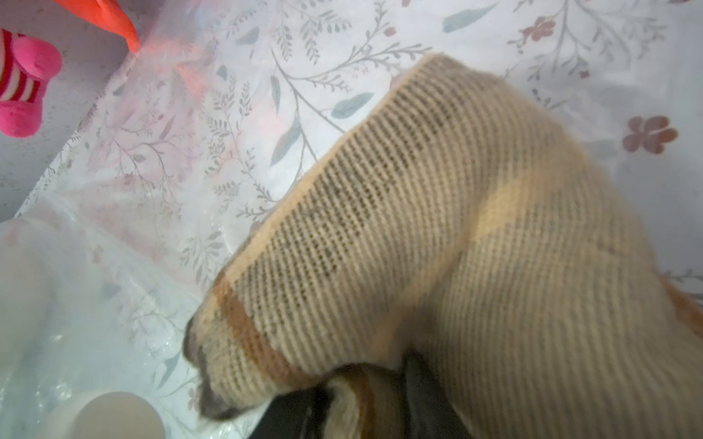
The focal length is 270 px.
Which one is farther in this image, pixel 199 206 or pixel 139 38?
pixel 139 38

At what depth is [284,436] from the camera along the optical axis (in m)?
0.061

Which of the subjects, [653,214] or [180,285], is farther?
[180,285]

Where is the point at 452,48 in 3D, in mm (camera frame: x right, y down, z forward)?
(65, -102, 168)

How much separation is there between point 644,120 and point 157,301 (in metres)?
0.327

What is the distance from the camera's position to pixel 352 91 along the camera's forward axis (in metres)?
0.193

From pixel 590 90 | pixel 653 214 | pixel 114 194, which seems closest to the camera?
pixel 653 214

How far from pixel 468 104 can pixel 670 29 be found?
0.460 feet

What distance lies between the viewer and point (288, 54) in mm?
235

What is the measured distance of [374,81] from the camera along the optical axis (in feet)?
0.614

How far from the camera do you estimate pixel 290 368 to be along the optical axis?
2.45 inches

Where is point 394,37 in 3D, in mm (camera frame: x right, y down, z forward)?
(32, -122, 189)

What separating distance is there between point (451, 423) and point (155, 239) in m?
0.271

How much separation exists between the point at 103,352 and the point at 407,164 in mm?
300

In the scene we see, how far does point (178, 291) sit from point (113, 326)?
0.262 feet

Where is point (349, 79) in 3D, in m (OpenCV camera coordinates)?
(-0.001, -0.097, 0.197)

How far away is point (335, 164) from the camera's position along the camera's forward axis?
7.5 centimetres

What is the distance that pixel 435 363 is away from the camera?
3.13 inches

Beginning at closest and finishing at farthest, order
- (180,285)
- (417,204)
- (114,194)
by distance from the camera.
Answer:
1. (417,204)
2. (180,285)
3. (114,194)

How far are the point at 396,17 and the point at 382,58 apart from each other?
3.3 centimetres

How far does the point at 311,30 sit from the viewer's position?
23.1 cm

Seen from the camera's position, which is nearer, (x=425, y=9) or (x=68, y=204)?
(x=425, y=9)

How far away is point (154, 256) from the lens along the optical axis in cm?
23.7
